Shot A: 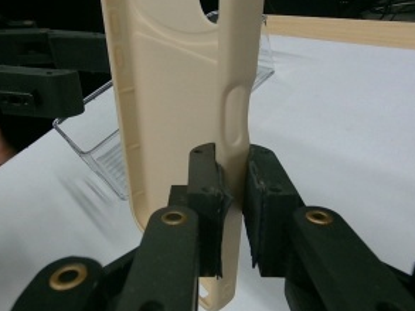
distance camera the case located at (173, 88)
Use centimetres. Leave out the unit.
9.8

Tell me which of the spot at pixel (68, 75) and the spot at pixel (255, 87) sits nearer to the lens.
spot at pixel (68, 75)

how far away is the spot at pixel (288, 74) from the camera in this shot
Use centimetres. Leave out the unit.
38.3

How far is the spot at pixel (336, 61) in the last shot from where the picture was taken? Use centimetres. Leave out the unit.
37.0

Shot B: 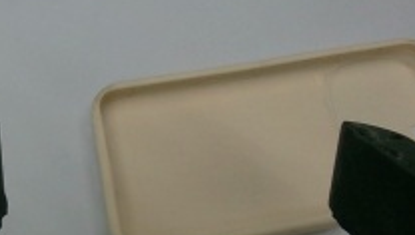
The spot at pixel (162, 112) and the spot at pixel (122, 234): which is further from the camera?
spot at pixel (162, 112)

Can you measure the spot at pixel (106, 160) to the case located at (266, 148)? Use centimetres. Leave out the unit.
7.2

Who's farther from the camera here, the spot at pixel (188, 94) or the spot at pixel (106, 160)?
spot at pixel (188, 94)

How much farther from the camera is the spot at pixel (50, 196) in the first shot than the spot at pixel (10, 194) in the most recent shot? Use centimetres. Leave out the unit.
19.0

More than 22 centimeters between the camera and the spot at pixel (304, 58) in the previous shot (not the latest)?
yes

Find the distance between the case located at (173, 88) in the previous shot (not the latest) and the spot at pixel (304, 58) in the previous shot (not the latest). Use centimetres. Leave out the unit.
34.3

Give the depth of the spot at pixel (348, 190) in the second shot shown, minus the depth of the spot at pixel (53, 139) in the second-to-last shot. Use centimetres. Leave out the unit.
-35.6

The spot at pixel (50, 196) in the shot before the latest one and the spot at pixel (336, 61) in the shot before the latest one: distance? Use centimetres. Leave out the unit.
37.8

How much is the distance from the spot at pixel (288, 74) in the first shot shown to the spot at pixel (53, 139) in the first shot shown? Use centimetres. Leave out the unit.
34.7

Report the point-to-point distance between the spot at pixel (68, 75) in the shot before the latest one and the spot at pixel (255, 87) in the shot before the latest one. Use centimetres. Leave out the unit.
27.2

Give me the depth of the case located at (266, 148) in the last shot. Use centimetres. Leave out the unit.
20.2

